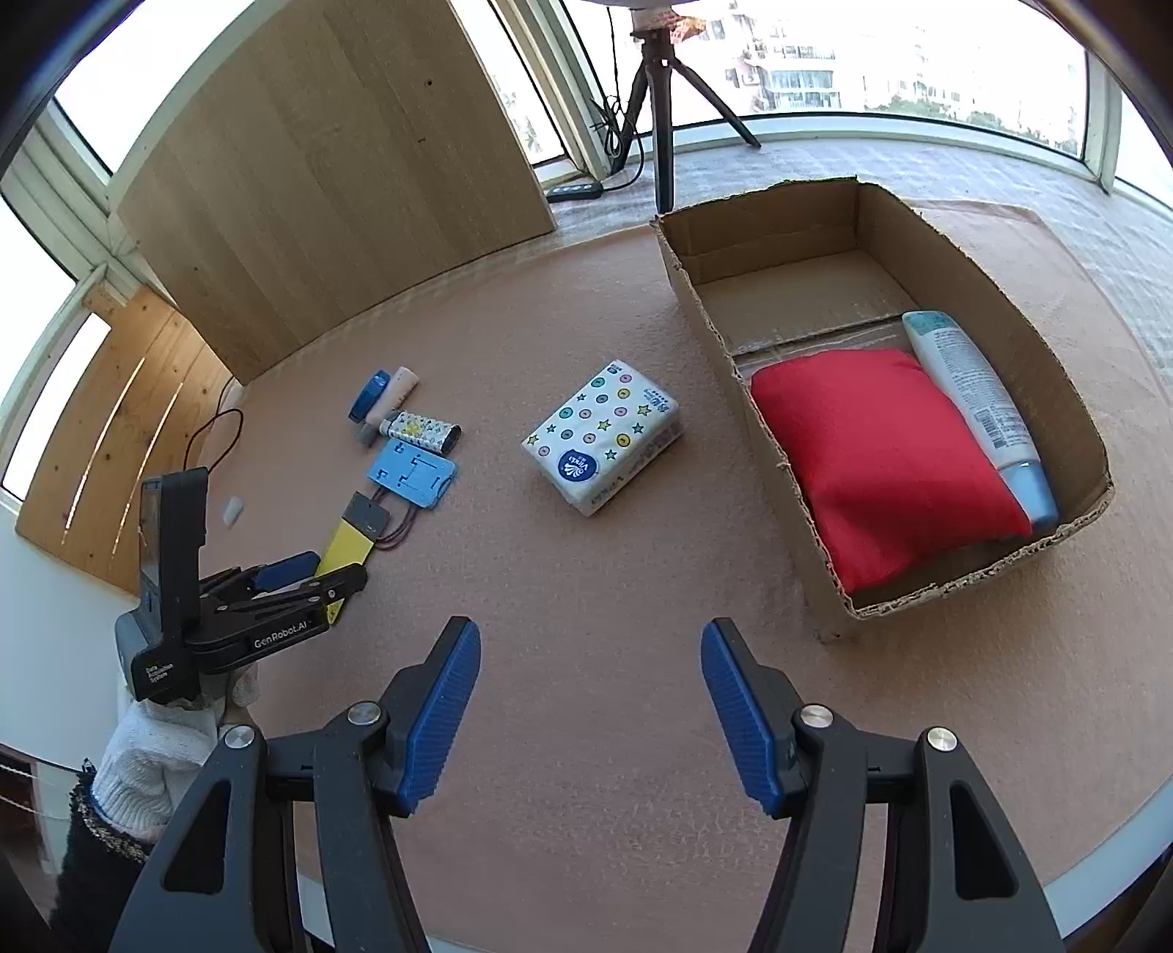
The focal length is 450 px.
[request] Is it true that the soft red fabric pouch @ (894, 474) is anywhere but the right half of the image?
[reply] no
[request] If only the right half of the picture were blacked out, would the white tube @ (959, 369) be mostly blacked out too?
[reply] yes
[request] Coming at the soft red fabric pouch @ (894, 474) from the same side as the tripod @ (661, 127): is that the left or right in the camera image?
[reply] left
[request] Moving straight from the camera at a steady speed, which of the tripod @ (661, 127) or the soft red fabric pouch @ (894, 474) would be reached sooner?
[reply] the soft red fabric pouch
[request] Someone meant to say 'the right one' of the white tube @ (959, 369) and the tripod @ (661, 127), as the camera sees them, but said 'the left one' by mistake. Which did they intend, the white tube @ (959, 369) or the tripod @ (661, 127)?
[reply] the white tube
